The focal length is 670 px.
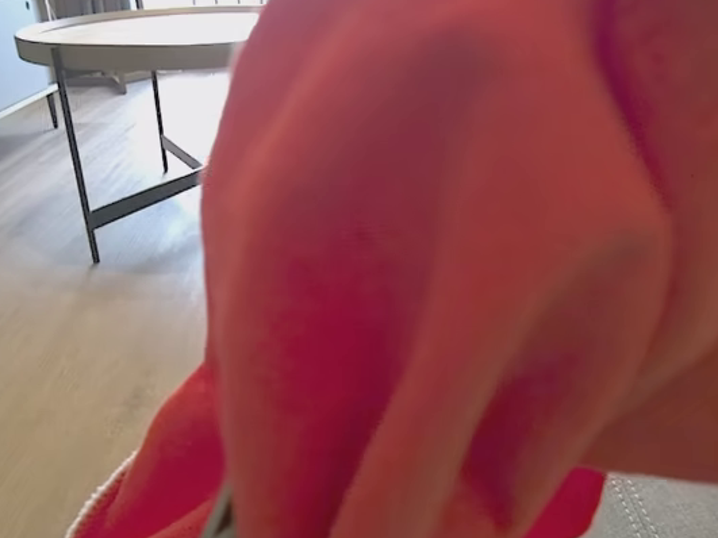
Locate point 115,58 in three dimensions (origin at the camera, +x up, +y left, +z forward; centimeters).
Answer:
(40.0, 46.4, 127.4)

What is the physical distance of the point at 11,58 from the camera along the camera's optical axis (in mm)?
2148

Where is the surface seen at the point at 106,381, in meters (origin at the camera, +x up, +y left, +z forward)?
(-0.190, 0.423, 1.086)

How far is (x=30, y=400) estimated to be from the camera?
103.3cm

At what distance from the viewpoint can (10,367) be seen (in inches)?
44.08

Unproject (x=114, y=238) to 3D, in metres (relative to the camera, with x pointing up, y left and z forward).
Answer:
(0.074, 0.605, 1.629)

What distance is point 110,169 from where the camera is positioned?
212.2cm

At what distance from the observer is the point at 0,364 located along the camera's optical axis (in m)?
1.127

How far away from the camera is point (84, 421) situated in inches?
38.99

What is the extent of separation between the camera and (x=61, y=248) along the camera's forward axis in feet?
5.140

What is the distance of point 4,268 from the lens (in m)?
1.467

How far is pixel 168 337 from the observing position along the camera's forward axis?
1.211 metres
